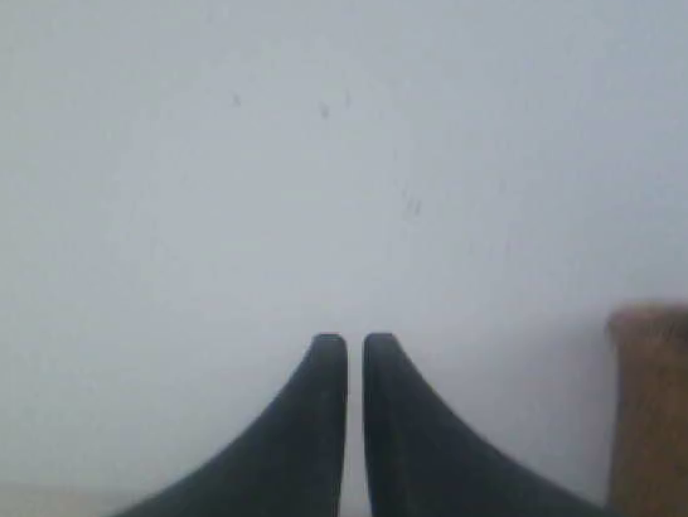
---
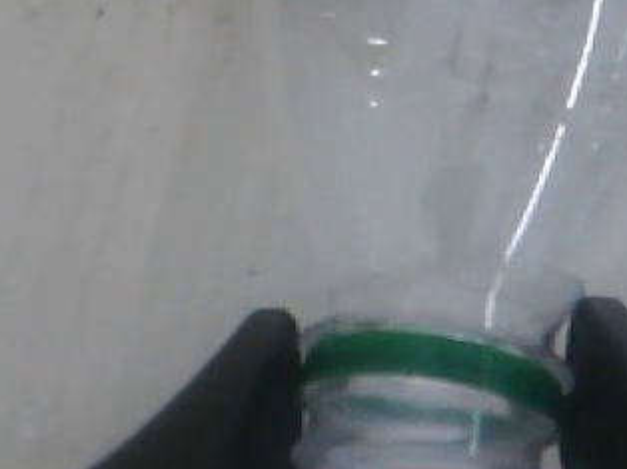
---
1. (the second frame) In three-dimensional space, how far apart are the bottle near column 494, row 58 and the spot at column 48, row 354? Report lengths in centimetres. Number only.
9.1
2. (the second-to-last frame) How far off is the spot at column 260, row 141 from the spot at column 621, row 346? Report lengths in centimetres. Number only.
41.2
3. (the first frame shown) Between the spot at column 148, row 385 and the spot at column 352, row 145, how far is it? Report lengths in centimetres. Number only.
34.4
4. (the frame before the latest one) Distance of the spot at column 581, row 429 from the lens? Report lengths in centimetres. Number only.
70.3
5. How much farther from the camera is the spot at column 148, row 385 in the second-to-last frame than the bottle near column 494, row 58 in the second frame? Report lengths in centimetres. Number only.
52.8
